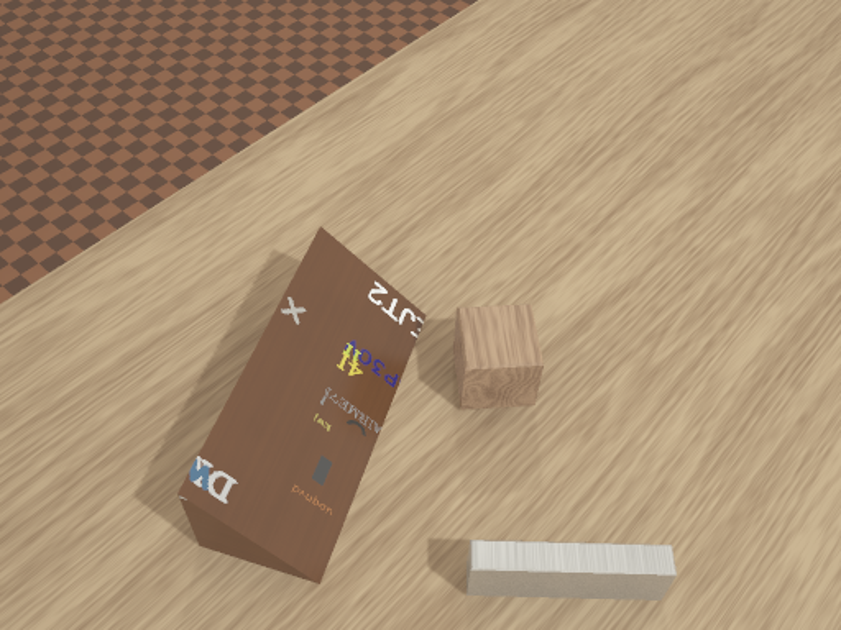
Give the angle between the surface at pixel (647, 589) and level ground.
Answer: About 90°
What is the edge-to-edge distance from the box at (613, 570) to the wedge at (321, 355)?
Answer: About 6 centimeters
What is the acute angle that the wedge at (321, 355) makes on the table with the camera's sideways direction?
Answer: About 73°
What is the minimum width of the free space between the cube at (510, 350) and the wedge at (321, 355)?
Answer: About 2 centimeters
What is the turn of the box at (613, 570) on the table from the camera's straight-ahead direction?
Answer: About 90°
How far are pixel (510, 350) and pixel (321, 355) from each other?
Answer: About 9 centimeters
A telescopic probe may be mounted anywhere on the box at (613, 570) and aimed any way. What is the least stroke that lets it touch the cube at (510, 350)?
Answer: About 8 centimeters
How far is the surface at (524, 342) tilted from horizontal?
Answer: About 0°
